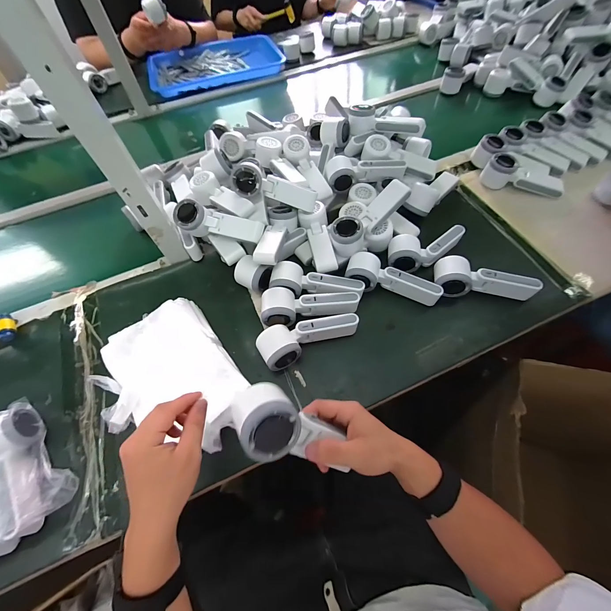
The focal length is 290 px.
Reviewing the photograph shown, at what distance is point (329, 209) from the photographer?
25.25 inches

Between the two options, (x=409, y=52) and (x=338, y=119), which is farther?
(x=409, y=52)

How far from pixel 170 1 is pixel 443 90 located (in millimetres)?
1155

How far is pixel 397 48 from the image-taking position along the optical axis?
108.1 centimetres

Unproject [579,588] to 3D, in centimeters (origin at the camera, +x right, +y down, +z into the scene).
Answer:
(25.8, 26.6, 27.1)

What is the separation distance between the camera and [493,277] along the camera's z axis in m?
0.488

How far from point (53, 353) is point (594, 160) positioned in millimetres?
1177

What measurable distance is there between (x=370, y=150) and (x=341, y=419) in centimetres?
55.5

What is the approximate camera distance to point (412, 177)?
652 millimetres

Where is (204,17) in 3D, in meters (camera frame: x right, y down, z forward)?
(-0.423, -1.208, 1.207)

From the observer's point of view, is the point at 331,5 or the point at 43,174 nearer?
the point at 43,174

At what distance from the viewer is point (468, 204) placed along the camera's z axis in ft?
2.182

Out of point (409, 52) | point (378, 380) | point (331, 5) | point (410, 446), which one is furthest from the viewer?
point (331, 5)

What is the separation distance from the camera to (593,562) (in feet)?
2.526

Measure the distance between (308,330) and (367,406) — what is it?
14.9cm

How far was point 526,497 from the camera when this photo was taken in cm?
94.0

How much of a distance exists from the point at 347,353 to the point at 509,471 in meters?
0.376

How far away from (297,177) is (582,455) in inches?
35.63

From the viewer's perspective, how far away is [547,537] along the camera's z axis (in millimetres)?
892

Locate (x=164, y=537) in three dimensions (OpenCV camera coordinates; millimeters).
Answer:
(-130, 215, 266)

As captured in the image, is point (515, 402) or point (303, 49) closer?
point (515, 402)

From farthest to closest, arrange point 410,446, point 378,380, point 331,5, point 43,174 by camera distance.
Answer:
point 331,5, point 43,174, point 378,380, point 410,446

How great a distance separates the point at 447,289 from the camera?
50.3cm
